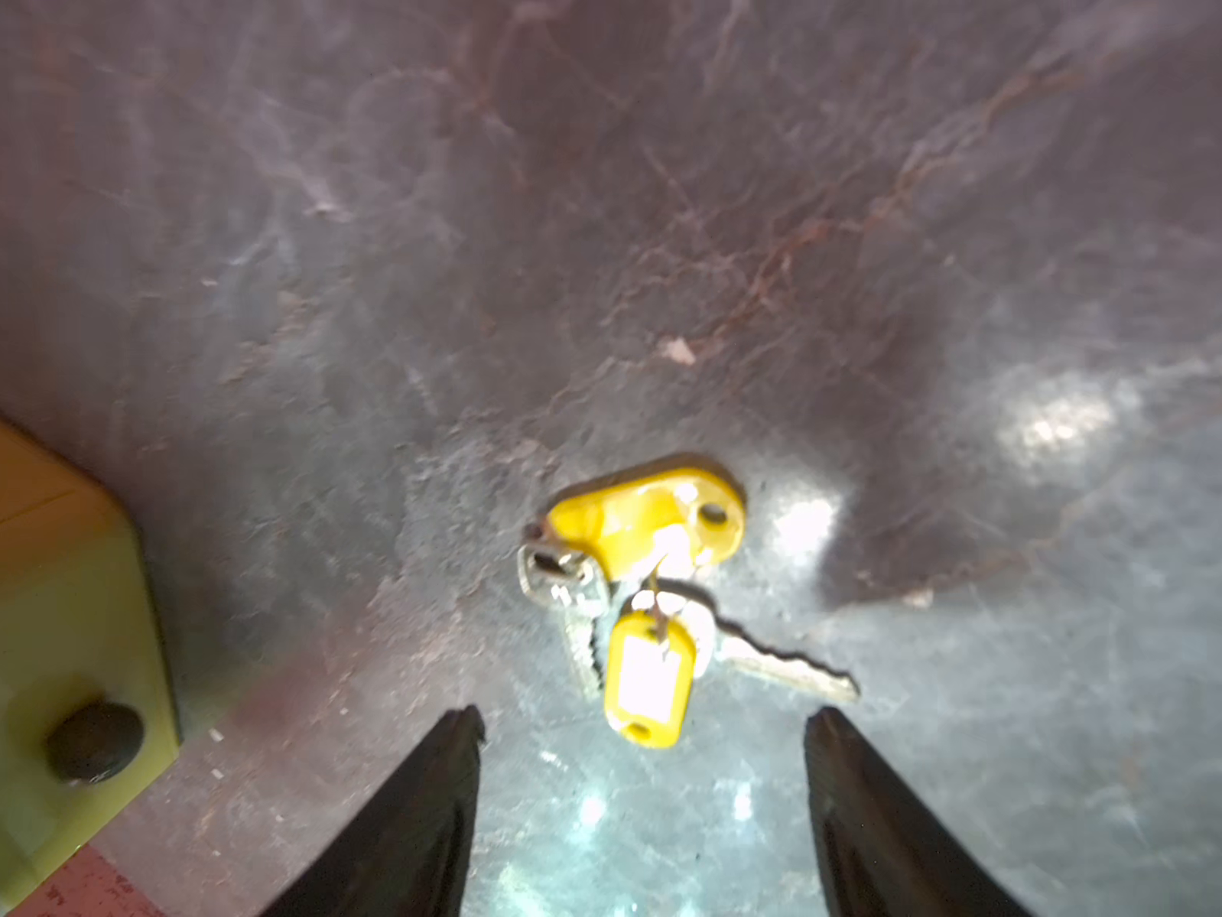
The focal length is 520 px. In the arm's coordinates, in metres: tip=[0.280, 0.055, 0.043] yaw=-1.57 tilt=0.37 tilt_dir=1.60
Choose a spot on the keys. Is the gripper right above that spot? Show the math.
Keys: at (645, 619)
Going straight down, the gripper lands at: (686, 618)
Offset right in the image ~ -0.010 m
Offset up in the image ~ -0.002 m
Image right, in the arm's axes = (cos(yaw), sin(yaw)) = (cos(-1.57), sin(-1.57)) = (0.001, -1.000)
Image up, in the arm's axes = (-sin(yaw), cos(yaw)) = (1.000, 0.001)
Move = offset right * image right + offset up * image up = -0.010 * (0.001, -1.000) + (-0.002) * (1.000, 0.001) = (-0.002, 0.010) m
Target = tip + move = (0.280, 0.055) + (-0.002, 0.010) = (0.278, 0.065) m
Length of the move = sqrt((-0.002)**2 + 0.010**2) = 0.010 m
Lined up (within 0.02 m)? 0.010 < 0.02, so yes
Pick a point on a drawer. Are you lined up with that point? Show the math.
Drawer: at (30, 556)
Going straight down, the gripper lands at: (686, 618)
Offset right in the image ~ -0.214 m
Offset up in the image ~ -0.021 m (measured in the arm's xy plane; from this camera angle, the point appears above the landing spot)
Image right, in the arm's axes = (cos(yaw), sin(yaw)) = (cos(-1.57), sin(-1.57)) = (0.001, -1.000)
Image up, in the arm's axes = (-sin(yaw), cos(yaw)) = (1.000, 0.001)
Move = offset right * image right + offset up * image up = -0.214 * (0.001, -1.000) + (-0.021) * (1.000, 0.001) = (-0.021, 0.214) m
Target = tip + move = (0.280, 0.055) + (-0.021, 0.214) = (0.259, 0.269) m
Length of the move = sqrt((-0.021)**2 + 0.214**2) = 0.215 m
Lined up (within 0.02 m)? 0.215 >= 0.02, so no
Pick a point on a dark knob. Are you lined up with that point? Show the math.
Dark knob: at (94, 743)
Going straight down, the gripper lands at: (686, 618)
Offset right in the image ~ -0.229 m
Offset up in the image ~ -0.107 m
Image right, in the arm's axes = (cos(yaw), sin(yaw)) = (cos(-1.57), sin(-1.57)) = (0.001, -1.000)
Image up, in the arm's axes = (-sin(yaw), cos(yaw)) = (1.000, 0.001)
Move = offset right * image right + offset up * image up = -0.229 * (0.001, -1.000) + (-0.107) * (1.000, 0.001) = (-0.107, 0.229) m
Target = tip + move = (0.280, 0.055) + (-0.107, 0.229) = (0.173, 0.284) m
Length of the move = sqrt((-0.107)**2 + 0.229**2) = 0.253 m
Lined up (within 0.02 m)? 0.253 >= 0.02, so no
